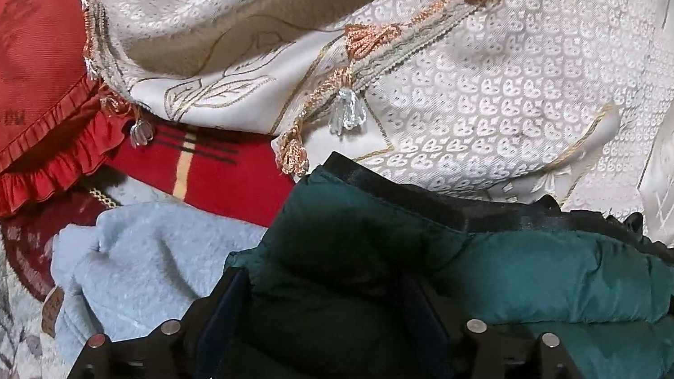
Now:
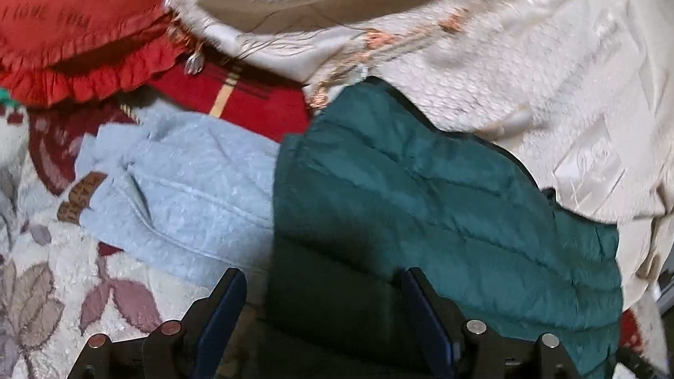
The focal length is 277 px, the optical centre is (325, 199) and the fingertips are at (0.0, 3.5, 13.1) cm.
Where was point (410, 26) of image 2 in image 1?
[414, 7]
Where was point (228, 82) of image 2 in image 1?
[185, 147]
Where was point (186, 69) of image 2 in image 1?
[134, 142]
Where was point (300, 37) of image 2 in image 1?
[254, 65]
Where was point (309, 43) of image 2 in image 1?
[262, 74]
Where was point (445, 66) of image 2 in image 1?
[484, 60]
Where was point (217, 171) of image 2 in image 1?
[155, 306]
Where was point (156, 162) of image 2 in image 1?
[96, 292]
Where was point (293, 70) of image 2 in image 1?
[248, 121]
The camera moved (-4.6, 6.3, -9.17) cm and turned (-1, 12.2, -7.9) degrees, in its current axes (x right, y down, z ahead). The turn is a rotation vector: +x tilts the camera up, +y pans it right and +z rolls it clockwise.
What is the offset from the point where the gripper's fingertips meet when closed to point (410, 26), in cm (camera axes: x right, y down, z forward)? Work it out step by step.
In image 1: (414, 7)
Lens distortion: noticeable, but triangulation still works here
Without the rotation = (414, 7) rotated by (1, -12.2, 7.9) degrees = (377, 20)
Parallax in x = 377 − 410 = -33 px
Pixels from centre = 377 − 325 = 52 px
Depth = (focal length × move right − pixels from centre × move ahead) ÷ parallax = (277 × (-4.6) − 52 × (-9.17)) ÷ (-33) = (-1274.2 − (-476.84)) ÷ (-33) = -797.36 ÷ (-33) = 24.2 cm
Right of the camera ≈ 9.0 cm
Down from the camera ≈ -18.5 cm
Offset = (right, down, depth) − fingertips = (9.0, -18.5, 24.2) − (0.0, 3.5, 13.1) = (9.0, -22.0, 11.1) cm
Is that point where the fingertips would close? no
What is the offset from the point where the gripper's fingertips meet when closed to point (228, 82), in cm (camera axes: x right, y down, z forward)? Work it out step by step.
In image 1: (185, 147)
Lens distortion: noticeable, but triangulation still works here
Without the rotation = (185, 147) rotated by (1, -12.2, 7.9) degrees = (111, 108)
Parallax in x = 111 − 228 = -117 px
Pixels from centre = 111 − 325 = -214 px
Depth = (focal length × move right − pixels from centre × move ahead) ÷ parallax = (277 × (-4.6) − (-214) × (-9.17)) ÷ (-117) = (-1274.2 − 1962.38) ÷ (-117) = -3236.58 ÷ (-117) = 27.7 cm
Right of the camera ≈ -10.8 cm
Down from the camera ≈ -13.1 cm
Offset = (right, down, depth) − fingertips = (-10.8, -13.1, 27.7) − (0.0, 3.5, 13.1) = (-10.8, -16.6, 14.6) cm
Is that point where the fingertips would close? no
